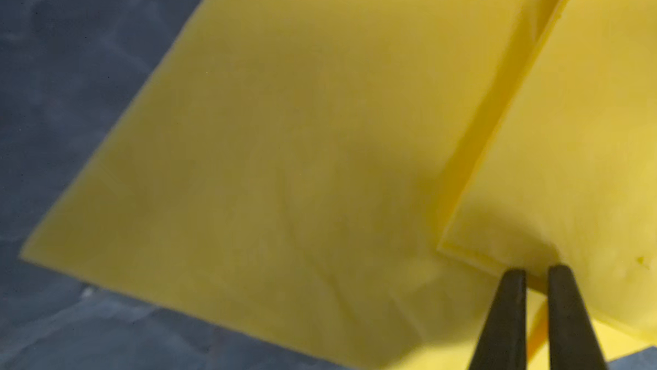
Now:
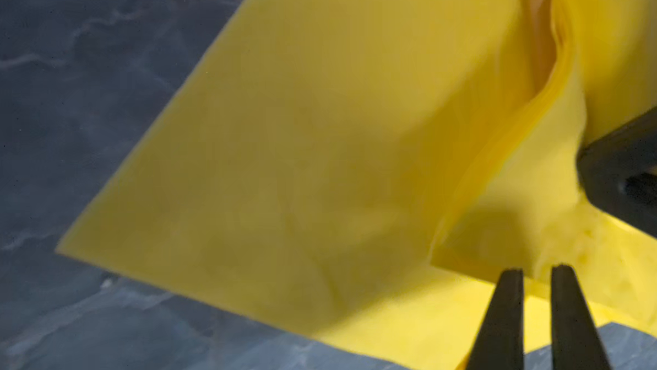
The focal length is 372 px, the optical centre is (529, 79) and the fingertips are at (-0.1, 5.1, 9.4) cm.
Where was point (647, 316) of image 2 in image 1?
out of view
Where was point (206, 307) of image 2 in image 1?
[196, 320]
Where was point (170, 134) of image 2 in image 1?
[148, 124]
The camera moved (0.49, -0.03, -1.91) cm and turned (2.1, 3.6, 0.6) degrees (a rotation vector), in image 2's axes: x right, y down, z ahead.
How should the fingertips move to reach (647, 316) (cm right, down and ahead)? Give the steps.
In image 1: out of view, so can't triangulate
Depth ≈ 13.8 cm
Right of the camera ≈ 4.4 cm
Down from the camera ≈ 8.2 cm
From the fingertips = (right, down, depth) - fingertips = (4.4, 8.2, 13.8) - (-0.1, 5.1, 9.4) = (4.5, 3.1, 4.4) cm
If I closed now, would that point be between the fingertips? no
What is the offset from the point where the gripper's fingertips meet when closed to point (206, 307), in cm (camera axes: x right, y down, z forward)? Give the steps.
In image 1: (196, 320)
Lens distortion: small
Corrected for the turn = (196, 320) rotated by (-2.1, -3.6, -0.6) degrees = (144, 360)
Shift in x = 144 - 206 = -62 px
Pixels from centre = 144 - 529 = -385 px
Depth = (focal length * move right - pixels from centre * move ahead) / shift = (372 * 0.49 - (-385) * (-1.91)) / (-62) = (182.28 - 735.35) / (-62) = -553.07 / (-62) = 8.9 cm
Right of the camera ≈ -7.8 cm
Down from the camera ≈ 5.1 cm
From the fingertips = (right, down, depth) - fingertips = (-7.8, 5.1, 8.9) - (-0.1, 5.1, 9.4) = (-7.7, 0.0, -0.5) cm
If I closed now, would that point be between the fingertips? no
